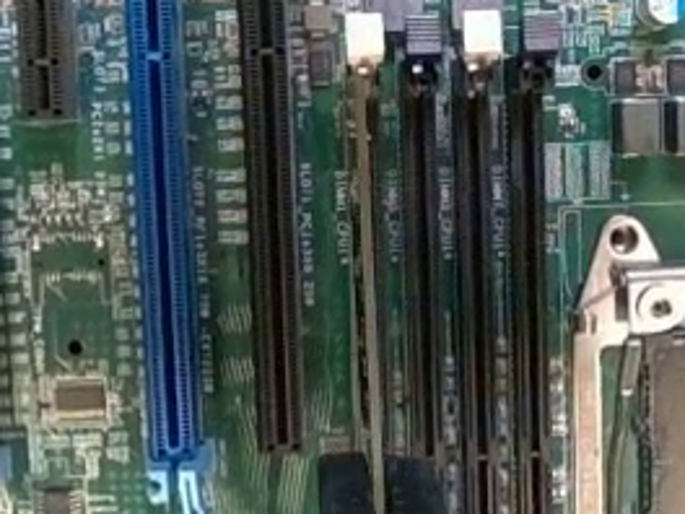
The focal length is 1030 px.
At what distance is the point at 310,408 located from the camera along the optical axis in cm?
20.4

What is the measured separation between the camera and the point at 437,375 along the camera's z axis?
202 mm

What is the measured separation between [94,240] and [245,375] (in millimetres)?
40

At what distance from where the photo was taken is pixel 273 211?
0.194m

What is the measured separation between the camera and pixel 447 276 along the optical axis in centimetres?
20.0

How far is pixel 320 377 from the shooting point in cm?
20.4

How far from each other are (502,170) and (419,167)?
16mm

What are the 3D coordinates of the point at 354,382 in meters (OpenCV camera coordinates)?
(0.002, 0.025, 0.204)

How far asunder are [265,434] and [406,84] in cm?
7.1

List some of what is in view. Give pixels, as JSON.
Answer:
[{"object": "ram", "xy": [369, 268]}]

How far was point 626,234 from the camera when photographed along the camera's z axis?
20.3 centimetres

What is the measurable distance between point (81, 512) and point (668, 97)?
0.141 m

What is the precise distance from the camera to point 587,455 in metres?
0.207

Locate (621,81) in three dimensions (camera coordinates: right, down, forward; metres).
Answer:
(0.054, -0.034, 0.199)

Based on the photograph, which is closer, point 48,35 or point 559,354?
point 48,35

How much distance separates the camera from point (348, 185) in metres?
0.199

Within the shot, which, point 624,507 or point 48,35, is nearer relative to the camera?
point 48,35
